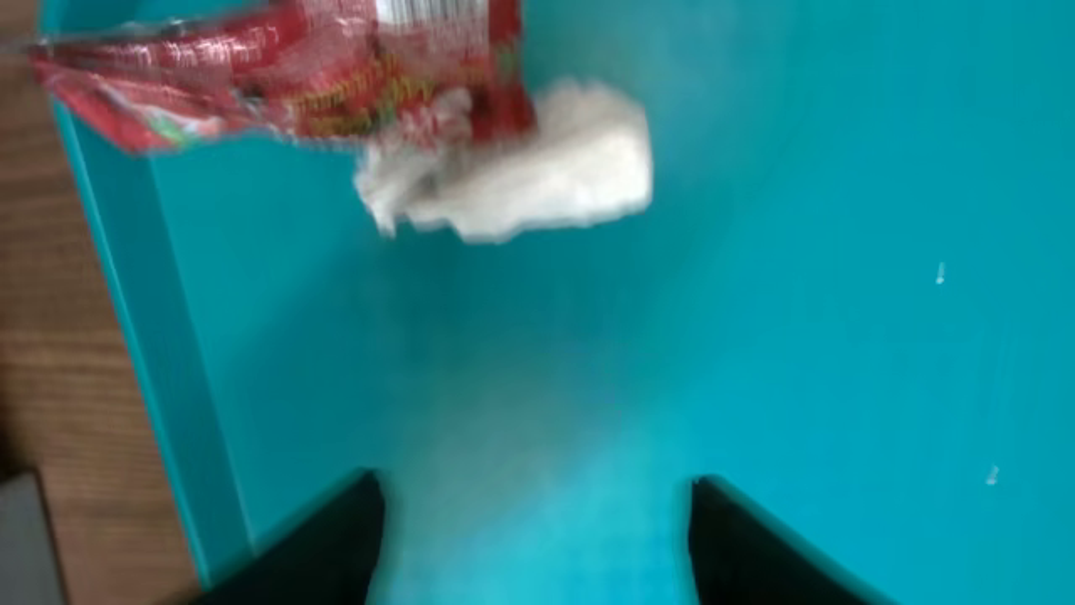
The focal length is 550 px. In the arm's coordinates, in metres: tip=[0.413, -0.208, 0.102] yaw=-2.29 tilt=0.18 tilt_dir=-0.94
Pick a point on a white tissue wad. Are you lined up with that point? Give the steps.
White tissue wad: at (561, 178)
Spot straight below the gripper: (525, 318)
Gap right in the image: about 0.008 m
Gap up in the image: about 0.051 m
Image right, in the arm's axes = (cos(yaw), sin(yaw)) = (cos(-2.29), sin(-2.29)) = (-0.659, -0.752)
Image up, in the arm's axes = (-sin(yaw), cos(yaw)) = (0.752, -0.659)
Move = gap right * image right + gap up * image up = 0.008 * (-0.659, -0.752) + 0.051 * (0.752, -0.659) = (0.033, -0.040) m
Goal = tip + move = (0.413, -0.208) + (0.033, -0.040) = (0.446, -0.248) m
Length of the move = sqrt(0.033^2 + (-0.040)^2) = 0.052 m
Lined up (within 0.02 m)? 0.052 >= 0.02, so no
